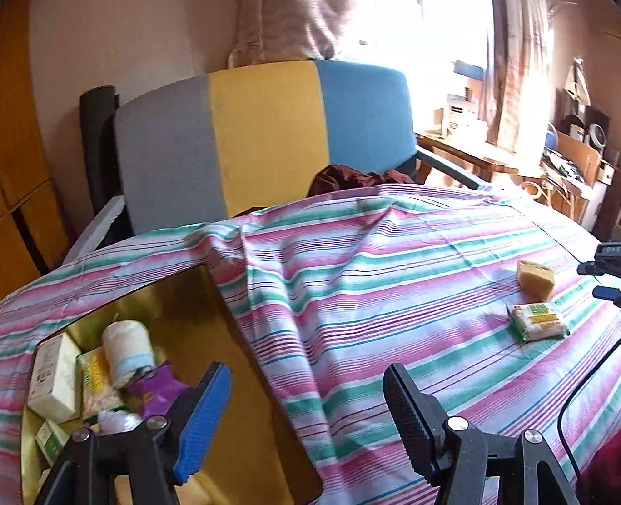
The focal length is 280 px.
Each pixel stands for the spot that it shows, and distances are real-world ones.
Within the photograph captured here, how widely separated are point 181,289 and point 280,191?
710 millimetres

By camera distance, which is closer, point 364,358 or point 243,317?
point 364,358

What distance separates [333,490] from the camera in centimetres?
15.3

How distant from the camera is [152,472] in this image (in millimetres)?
44

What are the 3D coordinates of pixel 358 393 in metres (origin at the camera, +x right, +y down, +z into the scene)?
(0.044, 0.124, 0.222)

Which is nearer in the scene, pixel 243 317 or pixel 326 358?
pixel 326 358

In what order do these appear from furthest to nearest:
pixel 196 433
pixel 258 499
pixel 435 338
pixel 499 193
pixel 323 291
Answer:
pixel 499 193 > pixel 323 291 > pixel 435 338 > pixel 258 499 > pixel 196 433

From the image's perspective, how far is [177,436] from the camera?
6.0 cm

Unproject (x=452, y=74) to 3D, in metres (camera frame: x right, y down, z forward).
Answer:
(0.771, -1.017, 1.172)

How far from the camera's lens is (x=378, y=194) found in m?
0.526

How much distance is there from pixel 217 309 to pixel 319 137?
2.572ft

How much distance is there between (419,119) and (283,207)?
3.752 feet

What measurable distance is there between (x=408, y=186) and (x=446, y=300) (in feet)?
1.014

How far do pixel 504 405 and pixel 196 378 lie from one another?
0.313 meters

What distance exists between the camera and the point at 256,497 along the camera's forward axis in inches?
5.86

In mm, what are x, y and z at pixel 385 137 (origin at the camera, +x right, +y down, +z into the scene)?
(283, -442, 975)

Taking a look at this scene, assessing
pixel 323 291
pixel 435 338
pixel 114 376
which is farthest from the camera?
pixel 323 291

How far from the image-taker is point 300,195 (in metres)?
0.991

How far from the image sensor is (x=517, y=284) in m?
0.348

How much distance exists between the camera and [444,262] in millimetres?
395

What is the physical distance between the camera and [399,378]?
9.1 centimetres

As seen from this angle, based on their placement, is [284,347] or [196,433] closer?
[196,433]

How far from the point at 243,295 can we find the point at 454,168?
0.859 metres
